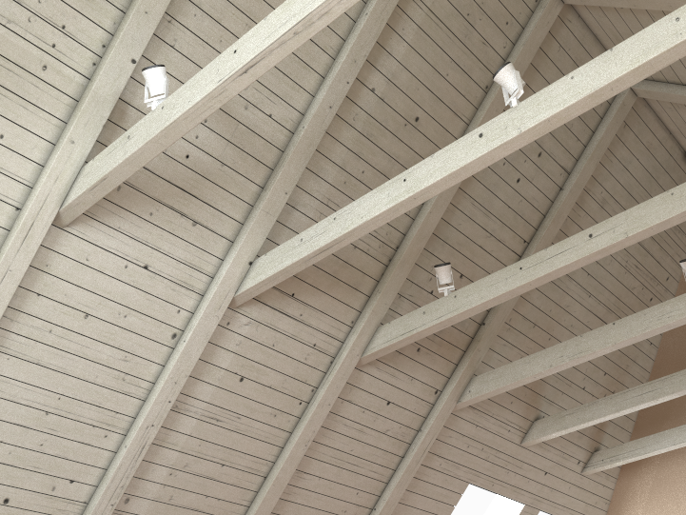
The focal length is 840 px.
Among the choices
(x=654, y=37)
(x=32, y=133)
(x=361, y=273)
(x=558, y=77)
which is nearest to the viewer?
(x=654, y=37)

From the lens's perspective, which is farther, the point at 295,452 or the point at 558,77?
the point at 558,77

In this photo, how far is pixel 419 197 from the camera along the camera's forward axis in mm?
2207

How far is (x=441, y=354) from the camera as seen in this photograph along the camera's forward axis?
10.6 feet

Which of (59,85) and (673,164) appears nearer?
(59,85)

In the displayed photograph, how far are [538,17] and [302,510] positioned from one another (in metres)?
1.93

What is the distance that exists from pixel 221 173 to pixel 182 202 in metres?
0.14

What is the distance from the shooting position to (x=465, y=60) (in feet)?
9.32

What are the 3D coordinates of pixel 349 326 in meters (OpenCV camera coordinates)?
(0.02, 0.24, 2.91)

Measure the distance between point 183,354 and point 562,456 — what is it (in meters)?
2.24

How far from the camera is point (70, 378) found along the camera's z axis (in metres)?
2.35

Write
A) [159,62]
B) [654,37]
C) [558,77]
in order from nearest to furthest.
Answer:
1. [654,37]
2. [159,62]
3. [558,77]

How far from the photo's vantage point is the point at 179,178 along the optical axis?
2363 mm

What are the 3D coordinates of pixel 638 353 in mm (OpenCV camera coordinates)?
(1441, 469, 4062)

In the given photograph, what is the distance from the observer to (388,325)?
2904 millimetres

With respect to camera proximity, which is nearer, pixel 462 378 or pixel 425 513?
pixel 462 378

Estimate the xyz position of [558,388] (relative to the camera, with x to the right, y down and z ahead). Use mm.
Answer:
(982, 596, 3770)

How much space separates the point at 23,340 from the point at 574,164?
2.15 m

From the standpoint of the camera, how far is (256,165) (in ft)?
8.18

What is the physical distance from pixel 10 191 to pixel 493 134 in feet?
3.94

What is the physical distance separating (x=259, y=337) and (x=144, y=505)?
0.66 m

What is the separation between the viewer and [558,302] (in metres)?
3.55

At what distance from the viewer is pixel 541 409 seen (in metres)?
3.75
